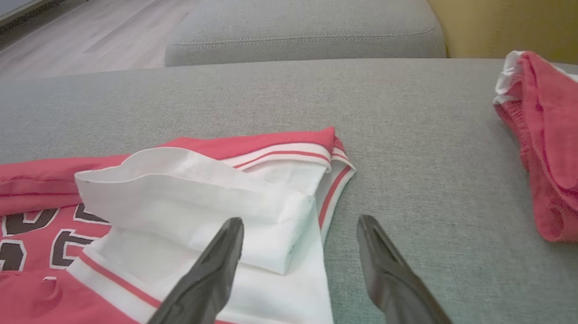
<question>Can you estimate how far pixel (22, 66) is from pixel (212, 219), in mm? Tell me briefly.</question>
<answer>~2168 millimeters</answer>
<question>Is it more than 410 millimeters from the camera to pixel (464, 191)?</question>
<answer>Nope</answer>
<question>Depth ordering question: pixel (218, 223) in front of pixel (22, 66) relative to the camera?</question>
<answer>Yep</answer>
